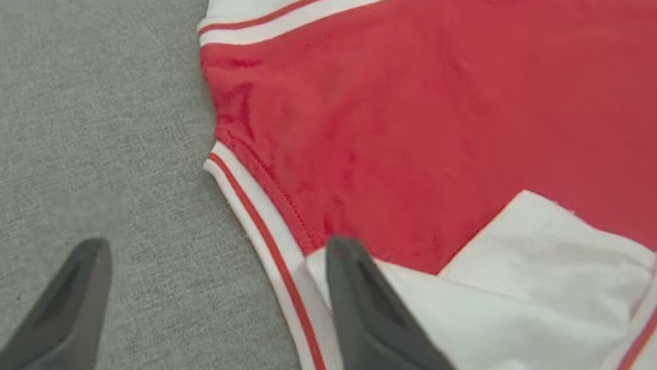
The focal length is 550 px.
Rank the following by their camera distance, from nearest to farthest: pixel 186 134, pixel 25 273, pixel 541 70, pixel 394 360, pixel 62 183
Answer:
pixel 394 360
pixel 25 273
pixel 62 183
pixel 186 134
pixel 541 70

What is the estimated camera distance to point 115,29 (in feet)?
0.875

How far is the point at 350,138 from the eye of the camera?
0.749 feet

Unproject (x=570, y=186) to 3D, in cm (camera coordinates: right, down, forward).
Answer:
(9.3, 0.1, 24.0)

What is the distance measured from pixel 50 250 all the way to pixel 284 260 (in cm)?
9.2

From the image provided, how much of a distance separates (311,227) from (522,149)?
97 mm

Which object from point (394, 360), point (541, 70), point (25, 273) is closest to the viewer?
point (394, 360)

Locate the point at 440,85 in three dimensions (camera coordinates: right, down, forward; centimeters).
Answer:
(4.6, -4.3, 25.5)

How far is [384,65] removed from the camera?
0.251 metres

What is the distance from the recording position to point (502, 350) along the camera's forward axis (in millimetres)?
185

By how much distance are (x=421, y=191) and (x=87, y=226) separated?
0.132 m

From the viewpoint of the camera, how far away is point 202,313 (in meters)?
0.191

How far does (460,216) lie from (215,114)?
0.109 meters

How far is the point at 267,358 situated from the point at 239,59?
0.430 ft

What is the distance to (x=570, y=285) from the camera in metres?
0.201

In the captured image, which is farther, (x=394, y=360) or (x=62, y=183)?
(x=62, y=183)

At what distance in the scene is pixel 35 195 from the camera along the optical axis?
206 mm

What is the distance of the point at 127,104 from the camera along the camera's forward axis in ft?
0.780

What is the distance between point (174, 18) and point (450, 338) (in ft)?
0.660

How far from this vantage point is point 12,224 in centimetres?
19.8

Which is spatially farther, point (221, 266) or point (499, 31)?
point (499, 31)

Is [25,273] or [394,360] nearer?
[394,360]

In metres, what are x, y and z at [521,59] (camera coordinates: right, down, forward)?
(0.084, -0.056, 0.274)
